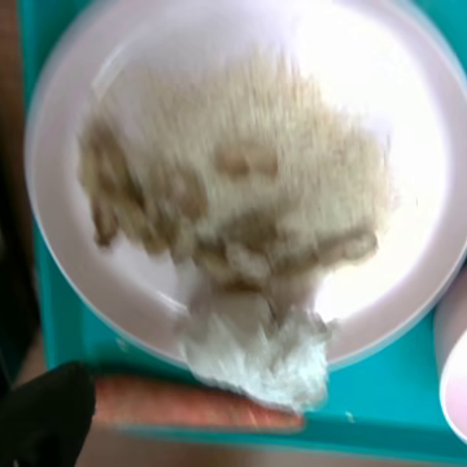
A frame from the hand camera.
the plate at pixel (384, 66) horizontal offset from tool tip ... 4 cm right
